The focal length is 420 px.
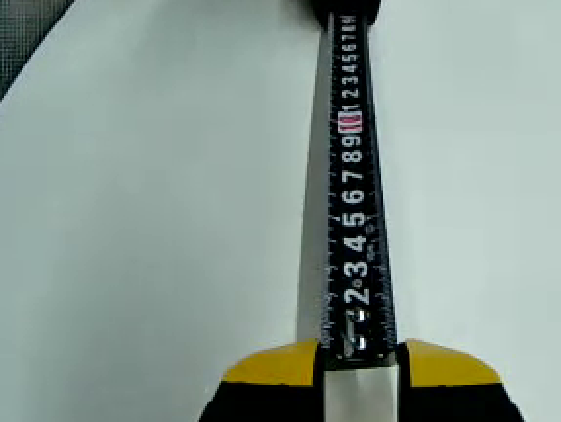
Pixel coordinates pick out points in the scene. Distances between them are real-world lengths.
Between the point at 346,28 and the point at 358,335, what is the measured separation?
170 mm

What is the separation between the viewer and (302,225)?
0.174 m

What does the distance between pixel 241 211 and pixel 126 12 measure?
200mm

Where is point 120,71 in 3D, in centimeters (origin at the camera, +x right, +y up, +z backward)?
(-10.3, 8.2, -23.5)

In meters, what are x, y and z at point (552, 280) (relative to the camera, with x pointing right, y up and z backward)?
(0.114, -0.034, -0.149)

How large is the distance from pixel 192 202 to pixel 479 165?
137 millimetres

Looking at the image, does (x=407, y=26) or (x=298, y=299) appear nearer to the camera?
(x=298, y=299)

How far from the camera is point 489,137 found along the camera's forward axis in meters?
0.191

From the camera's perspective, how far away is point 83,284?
16.6 cm

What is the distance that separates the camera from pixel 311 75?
22.2 cm

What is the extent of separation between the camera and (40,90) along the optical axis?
233 mm

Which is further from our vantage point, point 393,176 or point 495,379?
point 393,176

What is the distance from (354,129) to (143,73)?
0.137m

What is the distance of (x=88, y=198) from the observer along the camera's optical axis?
18.8cm

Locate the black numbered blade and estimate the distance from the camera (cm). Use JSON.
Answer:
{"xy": [354, 174], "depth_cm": 16.5}

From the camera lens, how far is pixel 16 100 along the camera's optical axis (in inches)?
9.11

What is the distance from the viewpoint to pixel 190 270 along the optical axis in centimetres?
16.7

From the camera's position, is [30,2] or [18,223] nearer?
[18,223]
